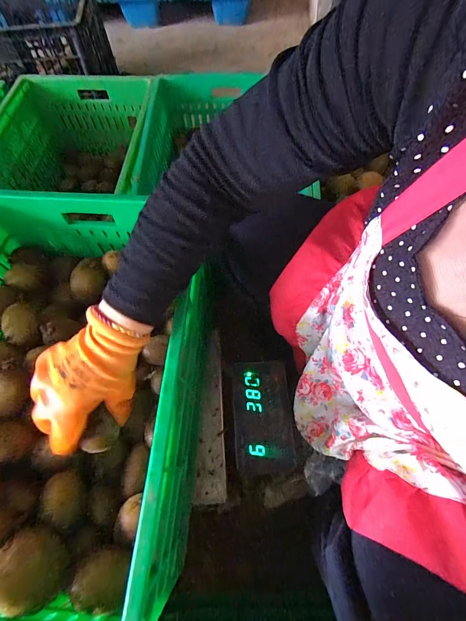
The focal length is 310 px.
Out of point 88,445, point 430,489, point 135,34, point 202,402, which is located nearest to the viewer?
point 430,489

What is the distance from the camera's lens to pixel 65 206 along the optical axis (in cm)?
44.4

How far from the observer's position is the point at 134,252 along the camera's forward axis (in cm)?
29.2

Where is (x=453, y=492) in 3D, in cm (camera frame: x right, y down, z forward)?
(18.3, 15.1, 25.4)

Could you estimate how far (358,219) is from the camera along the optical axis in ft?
1.376

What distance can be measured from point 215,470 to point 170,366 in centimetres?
28.2

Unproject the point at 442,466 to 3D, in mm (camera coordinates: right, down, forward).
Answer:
(190, 142, 277)

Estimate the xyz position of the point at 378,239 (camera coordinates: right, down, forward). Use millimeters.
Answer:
(121, -59, 254)

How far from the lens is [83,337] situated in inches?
12.75

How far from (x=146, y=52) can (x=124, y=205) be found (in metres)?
1.509

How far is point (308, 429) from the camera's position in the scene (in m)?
0.502

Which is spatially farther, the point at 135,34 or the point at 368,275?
the point at 135,34

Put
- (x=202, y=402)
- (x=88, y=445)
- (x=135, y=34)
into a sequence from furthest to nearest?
(x=135, y=34) > (x=202, y=402) > (x=88, y=445)

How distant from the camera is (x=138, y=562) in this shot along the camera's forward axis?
0.822 feet

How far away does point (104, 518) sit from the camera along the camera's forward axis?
35.0 cm

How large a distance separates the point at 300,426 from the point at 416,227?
0.390 meters

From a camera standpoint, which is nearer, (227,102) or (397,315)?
(397,315)

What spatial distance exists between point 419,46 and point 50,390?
394mm

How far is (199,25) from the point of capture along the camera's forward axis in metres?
1.459

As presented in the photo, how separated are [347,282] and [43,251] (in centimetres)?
50.0

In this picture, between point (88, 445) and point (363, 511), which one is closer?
point (363, 511)

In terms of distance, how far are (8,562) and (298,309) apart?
414 mm

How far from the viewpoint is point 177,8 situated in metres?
1.330
